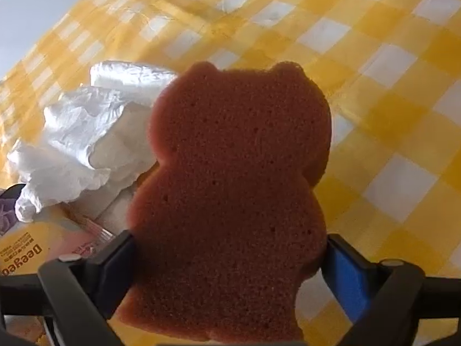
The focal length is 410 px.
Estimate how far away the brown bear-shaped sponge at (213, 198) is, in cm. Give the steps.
Actual size ≈ 5.9 cm
Edge pixels: (137, 190), (321, 210)
Size in the image = √((321 − 137)² + (210 − 190)²) = 185 px
Distance from the camera = focal length × actual size ÷ size in the image = 410 × 5.9 ÷ 185 = 13.1 cm
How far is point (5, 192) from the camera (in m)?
0.266
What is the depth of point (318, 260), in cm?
11.6
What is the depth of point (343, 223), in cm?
19.1
